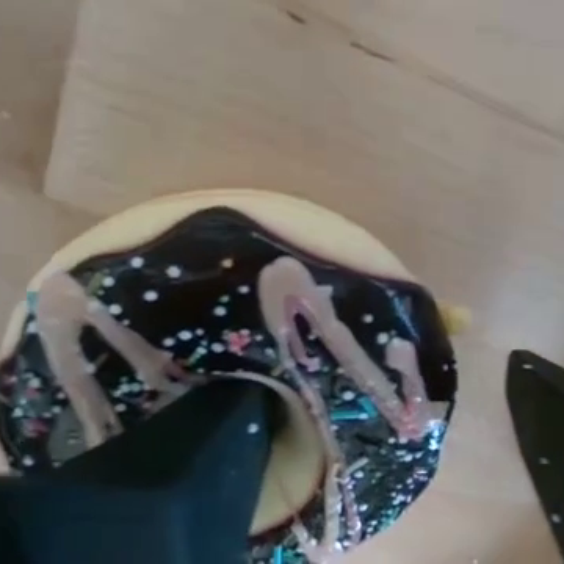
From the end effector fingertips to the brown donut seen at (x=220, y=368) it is 44 mm.
